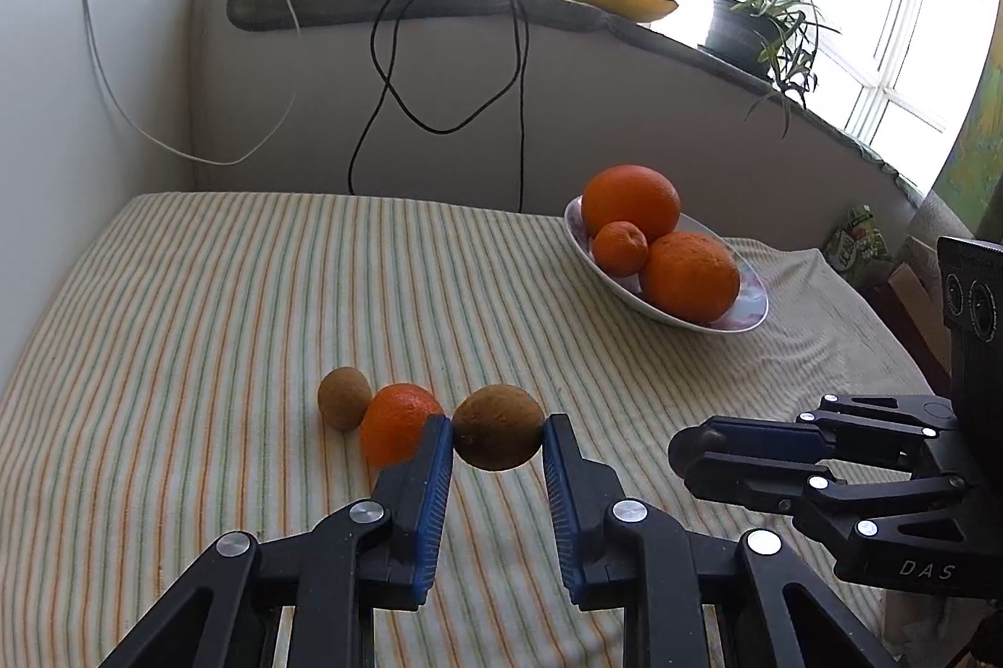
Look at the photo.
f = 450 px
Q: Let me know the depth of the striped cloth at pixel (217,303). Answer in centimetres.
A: 22.0
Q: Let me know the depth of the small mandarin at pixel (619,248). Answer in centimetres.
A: 27.6
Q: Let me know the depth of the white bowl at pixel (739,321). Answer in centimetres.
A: 28.8
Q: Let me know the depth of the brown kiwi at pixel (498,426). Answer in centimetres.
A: 11.6
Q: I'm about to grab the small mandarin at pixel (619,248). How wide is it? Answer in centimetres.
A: 3.9
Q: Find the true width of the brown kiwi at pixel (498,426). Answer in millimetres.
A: 25
